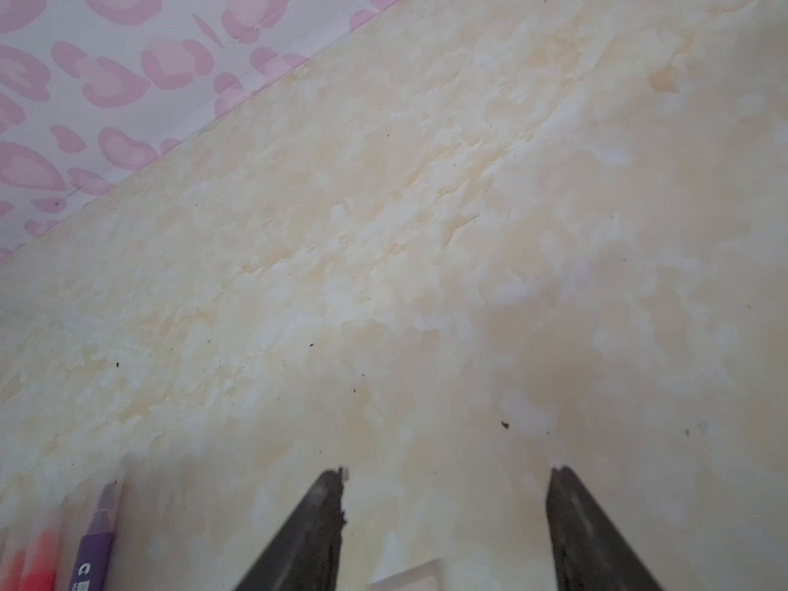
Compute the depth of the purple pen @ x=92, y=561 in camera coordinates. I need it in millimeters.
About 234 mm.
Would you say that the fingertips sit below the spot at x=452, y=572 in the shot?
No.
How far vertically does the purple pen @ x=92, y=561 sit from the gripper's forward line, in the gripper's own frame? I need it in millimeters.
164 mm down.
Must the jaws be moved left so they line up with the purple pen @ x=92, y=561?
Yes.
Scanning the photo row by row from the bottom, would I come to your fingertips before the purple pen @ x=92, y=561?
No.
